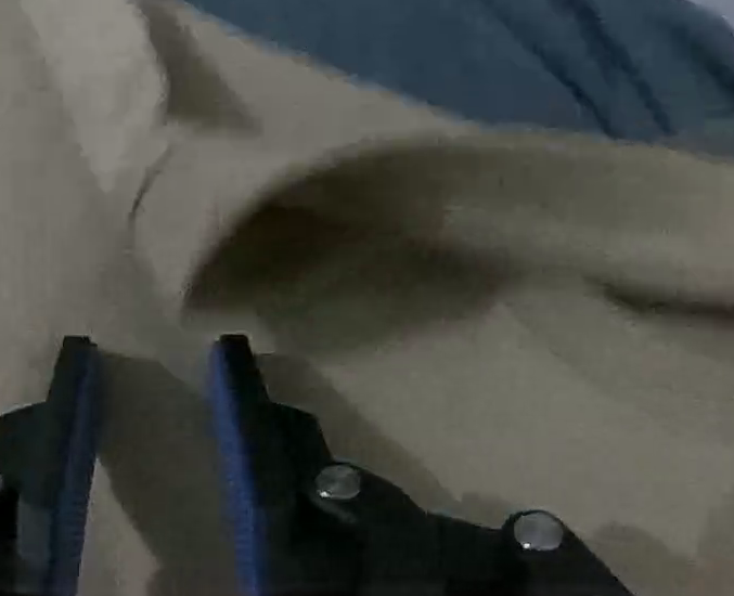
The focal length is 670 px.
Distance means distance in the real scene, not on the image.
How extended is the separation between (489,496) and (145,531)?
65 millimetres

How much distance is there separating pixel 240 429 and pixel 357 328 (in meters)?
0.041

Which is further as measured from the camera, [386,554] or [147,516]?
[147,516]

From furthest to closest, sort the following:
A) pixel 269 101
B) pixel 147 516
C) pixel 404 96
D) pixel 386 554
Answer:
pixel 404 96 > pixel 269 101 > pixel 147 516 > pixel 386 554

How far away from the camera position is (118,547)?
108 millimetres

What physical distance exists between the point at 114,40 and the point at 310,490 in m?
0.099

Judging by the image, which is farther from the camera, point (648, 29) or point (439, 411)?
point (648, 29)

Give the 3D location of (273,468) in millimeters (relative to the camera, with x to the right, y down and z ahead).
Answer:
(-12, 23, 89)

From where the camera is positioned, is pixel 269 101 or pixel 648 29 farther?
pixel 648 29

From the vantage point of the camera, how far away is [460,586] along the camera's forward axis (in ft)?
0.257

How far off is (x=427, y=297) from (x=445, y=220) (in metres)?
0.017

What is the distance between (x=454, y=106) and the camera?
15.5cm

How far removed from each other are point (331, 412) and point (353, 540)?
0.048 meters

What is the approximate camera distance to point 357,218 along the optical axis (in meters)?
0.129

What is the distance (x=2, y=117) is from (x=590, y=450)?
0.149m

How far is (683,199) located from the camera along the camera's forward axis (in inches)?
5.32

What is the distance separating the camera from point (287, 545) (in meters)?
0.078

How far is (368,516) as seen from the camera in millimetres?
81

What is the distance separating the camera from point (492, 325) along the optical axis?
0.457ft

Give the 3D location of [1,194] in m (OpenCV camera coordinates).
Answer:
(-0.076, -0.021, 0.124)

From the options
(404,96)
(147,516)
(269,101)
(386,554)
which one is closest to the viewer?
(386,554)

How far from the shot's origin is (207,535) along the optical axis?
113 millimetres

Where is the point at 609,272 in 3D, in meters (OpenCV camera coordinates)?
(0.053, -0.004, 0.139)
